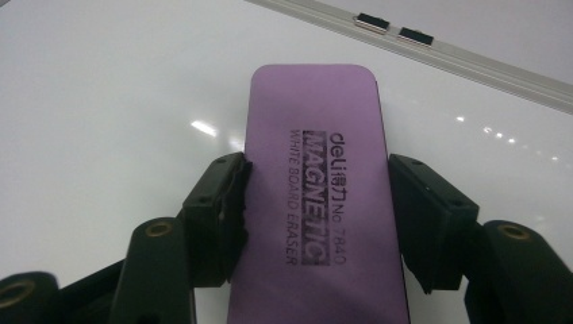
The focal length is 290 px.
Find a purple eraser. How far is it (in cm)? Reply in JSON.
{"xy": [316, 276], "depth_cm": 7.6}
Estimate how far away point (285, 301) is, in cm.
7.4
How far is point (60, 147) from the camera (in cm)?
13.8
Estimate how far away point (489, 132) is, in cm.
13.8
